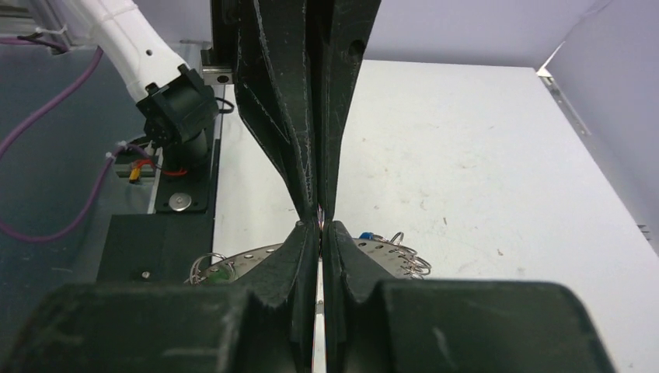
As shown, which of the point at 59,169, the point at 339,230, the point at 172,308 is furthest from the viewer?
the point at 59,169

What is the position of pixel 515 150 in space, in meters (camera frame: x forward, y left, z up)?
(0.636, -0.358, 0.068)

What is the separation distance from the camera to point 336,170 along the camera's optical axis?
0.510 feet

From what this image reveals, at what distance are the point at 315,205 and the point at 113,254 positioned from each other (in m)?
0.39

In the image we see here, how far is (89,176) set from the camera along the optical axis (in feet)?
1.58

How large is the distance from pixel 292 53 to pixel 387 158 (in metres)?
0.47

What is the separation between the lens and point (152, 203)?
473 millimetres

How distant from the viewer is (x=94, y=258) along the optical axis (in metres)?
0.42

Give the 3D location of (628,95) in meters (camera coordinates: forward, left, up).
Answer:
(0.631, -0.570, 0.172)

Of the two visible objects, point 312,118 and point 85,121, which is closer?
point 312,118

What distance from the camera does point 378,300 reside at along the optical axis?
0.04m

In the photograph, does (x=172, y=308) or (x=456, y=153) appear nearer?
(x=172, y=308)

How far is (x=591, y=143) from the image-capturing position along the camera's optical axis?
0.69m

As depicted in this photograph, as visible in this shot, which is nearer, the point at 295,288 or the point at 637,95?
the point at 295,288

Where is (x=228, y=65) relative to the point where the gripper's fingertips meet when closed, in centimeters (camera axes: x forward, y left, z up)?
(2.4, 4.8, 8.0)

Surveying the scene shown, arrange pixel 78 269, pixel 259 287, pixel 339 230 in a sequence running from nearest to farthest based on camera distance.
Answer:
pixel 259 287 < pixel 339 230 < pixel 78 269

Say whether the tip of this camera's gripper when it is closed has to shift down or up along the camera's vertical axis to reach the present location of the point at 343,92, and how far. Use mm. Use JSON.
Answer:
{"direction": "up", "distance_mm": 58}

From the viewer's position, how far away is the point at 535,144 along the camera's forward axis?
0.66 metres

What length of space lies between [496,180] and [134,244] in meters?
0.57

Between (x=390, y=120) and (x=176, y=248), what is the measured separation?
1.387 ft

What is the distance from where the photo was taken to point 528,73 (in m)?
0.78

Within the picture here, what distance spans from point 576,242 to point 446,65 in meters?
0.44

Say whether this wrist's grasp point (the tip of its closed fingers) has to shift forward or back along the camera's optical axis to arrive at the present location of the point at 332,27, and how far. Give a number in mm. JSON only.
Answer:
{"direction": "back", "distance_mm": 19}

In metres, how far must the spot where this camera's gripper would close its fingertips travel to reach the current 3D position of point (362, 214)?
0.37

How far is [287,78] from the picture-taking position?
133 millimetres

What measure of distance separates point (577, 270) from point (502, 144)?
0.823ft

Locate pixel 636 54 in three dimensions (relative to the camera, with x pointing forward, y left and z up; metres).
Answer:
(0.615, -0.569, 0.243)
